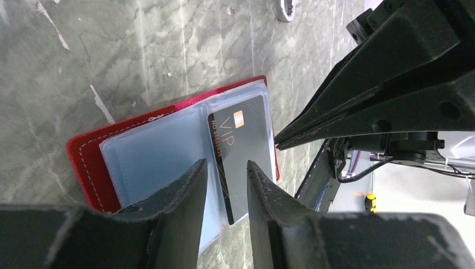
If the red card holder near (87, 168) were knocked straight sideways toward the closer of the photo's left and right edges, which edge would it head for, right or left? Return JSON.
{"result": "left"}
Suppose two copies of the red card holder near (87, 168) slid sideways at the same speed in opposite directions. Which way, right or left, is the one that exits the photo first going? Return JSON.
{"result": "left"}
